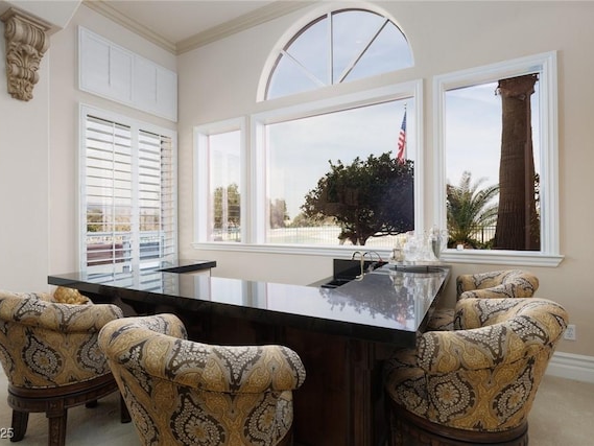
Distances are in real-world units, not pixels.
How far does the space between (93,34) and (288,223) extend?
310cm

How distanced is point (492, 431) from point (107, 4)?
5.14 m

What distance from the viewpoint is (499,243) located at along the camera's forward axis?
10.3ft

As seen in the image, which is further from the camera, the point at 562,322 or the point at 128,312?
the point at 128,312

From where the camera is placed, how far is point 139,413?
3.55 feet

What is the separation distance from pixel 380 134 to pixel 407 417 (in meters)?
2.99

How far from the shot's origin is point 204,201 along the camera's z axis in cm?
491

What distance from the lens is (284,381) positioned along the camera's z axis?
0.95m

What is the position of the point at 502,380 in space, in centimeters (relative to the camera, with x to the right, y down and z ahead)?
(74, 57, 125)

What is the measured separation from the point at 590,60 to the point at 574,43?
0.61 feet

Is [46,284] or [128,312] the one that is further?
[46,284]

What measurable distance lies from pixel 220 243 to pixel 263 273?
78cm

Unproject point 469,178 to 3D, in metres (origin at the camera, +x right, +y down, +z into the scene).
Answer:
(1.63, -0.42, 3.29)

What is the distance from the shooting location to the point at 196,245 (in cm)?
479

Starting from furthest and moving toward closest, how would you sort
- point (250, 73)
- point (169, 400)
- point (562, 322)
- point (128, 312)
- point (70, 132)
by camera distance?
point (250, 73) → point (70, 132) → point (128, 312) → point (562, 322) → point (169, 400)

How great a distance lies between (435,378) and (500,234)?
2324 millimetres

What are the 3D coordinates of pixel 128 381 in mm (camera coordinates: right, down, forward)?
(-514, 485, 1036)

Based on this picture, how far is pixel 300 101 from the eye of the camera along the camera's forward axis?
402 centimetres

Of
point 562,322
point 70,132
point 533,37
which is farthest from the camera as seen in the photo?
point 70,132

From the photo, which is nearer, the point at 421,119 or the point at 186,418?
the point at 186,418

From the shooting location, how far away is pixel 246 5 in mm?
4120

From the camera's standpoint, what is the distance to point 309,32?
413 cm

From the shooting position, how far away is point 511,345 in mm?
1184
